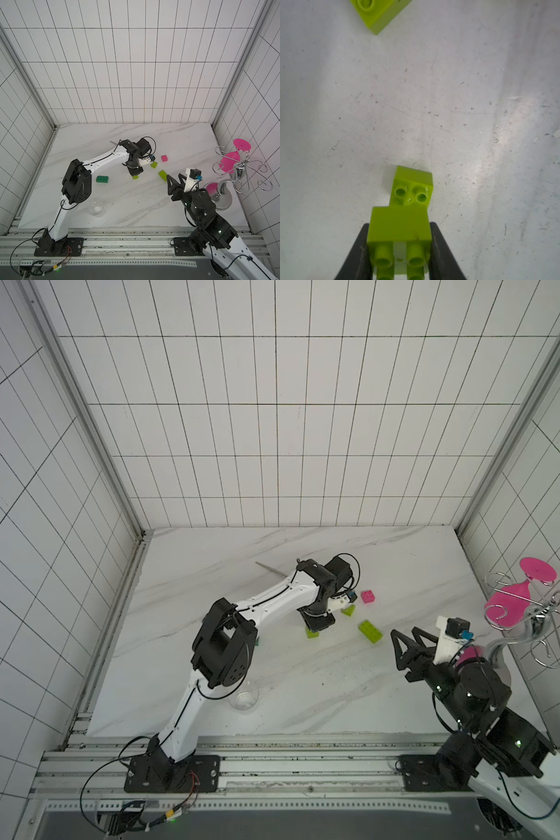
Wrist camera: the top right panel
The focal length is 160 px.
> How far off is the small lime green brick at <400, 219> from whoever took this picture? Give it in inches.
Close to 3.0 inches.
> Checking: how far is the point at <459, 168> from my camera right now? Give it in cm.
12.9 centimeters from the camera.
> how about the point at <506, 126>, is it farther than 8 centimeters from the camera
yes
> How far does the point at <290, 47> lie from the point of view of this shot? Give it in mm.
96 millimeters, roughly.
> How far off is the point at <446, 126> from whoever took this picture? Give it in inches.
Somewhere near 4.6 inches.
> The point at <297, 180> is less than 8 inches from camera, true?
yes
